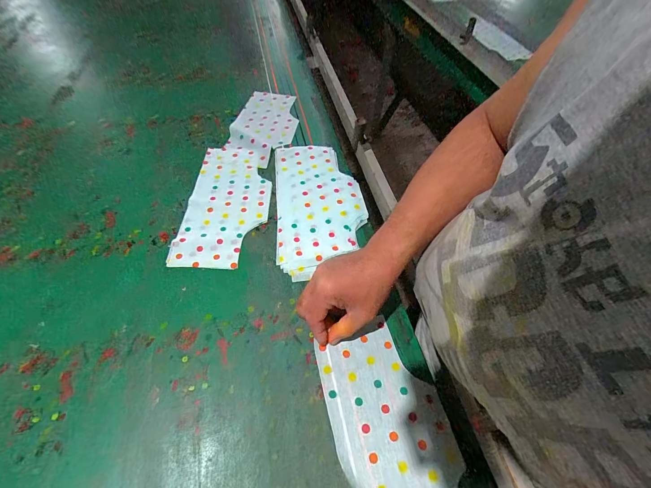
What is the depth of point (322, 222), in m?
0.543
